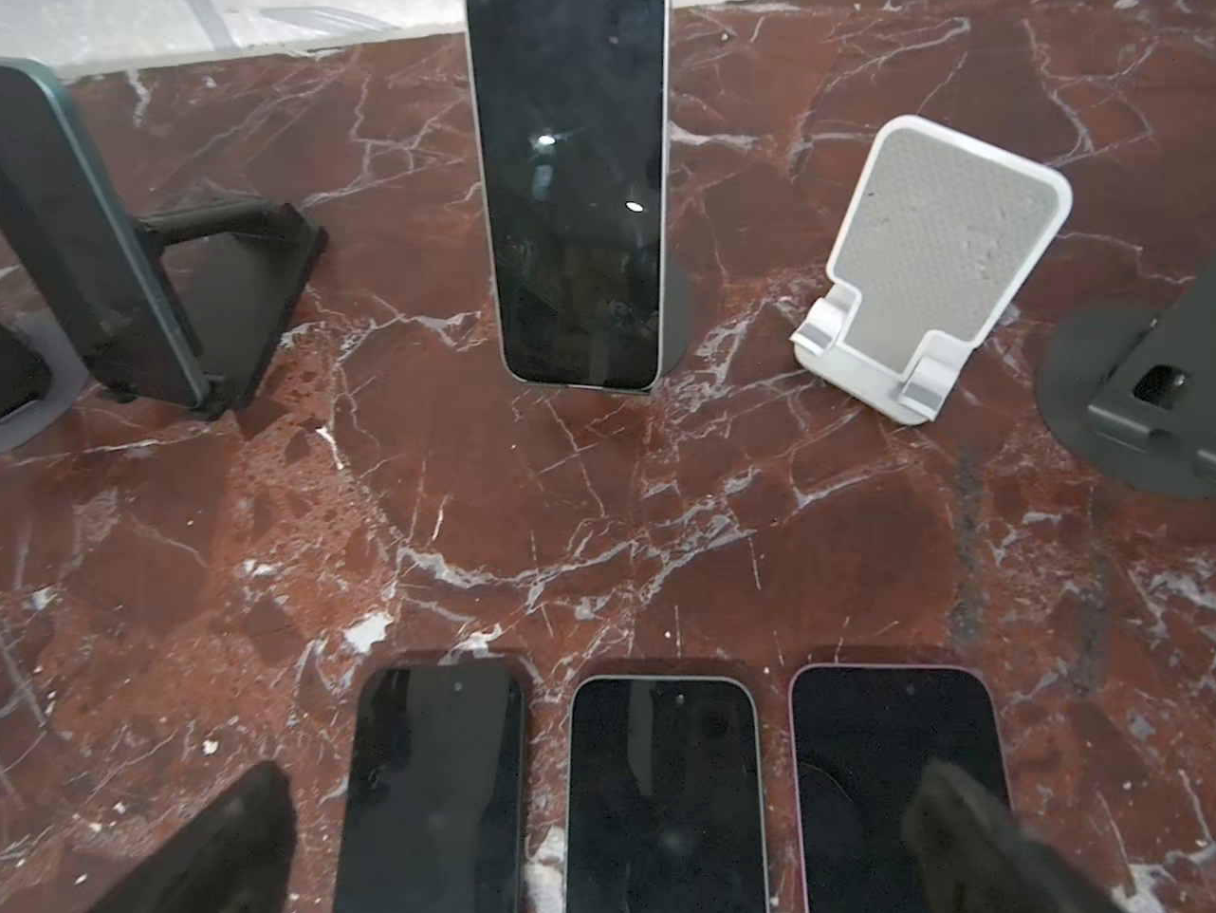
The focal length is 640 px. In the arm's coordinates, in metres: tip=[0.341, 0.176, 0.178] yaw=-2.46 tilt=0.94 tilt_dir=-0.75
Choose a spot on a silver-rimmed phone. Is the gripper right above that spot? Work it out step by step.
Silver-rimmed phone: at (564, 170)
Spot straight below the gripper: (668, 778)
Error right in the picture ~ -0.021 m
Error up in the picture ~ 0.190 m
Picture right, in the arm's axes = (cos(yaw), sin(yaw)) = (cos(-2.46), sin(-2.46)) = (-0.777, -0.630)
Picture up, in the arm's axes = (-sin(yaw), cos(yaw)) = (0.630, -0.777)
Move = error right * picture right + error up * picture up = -0.021 * (-0.777, -0.630) + 0.190 * (0.630, -0.777) = (0.136, -0.134) m
Target = tip + move = (0.341, 0.176) + (0.136, -0.134) = (0.477, 0.042) m
Distance to move = sqrt(0.136**2 + (-0.134)**2) = 0.191 m
Lined up (within 0.02 m)? 0.191 >= 0.02, so no
